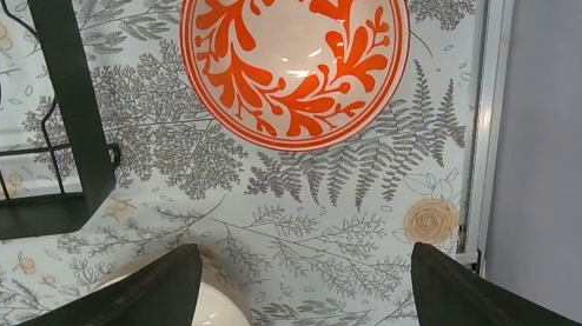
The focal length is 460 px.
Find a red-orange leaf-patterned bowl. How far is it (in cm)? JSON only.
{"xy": [293, 22], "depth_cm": 26.8}
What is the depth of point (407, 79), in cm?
30.0
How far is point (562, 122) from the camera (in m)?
0.278
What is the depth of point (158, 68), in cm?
28.9
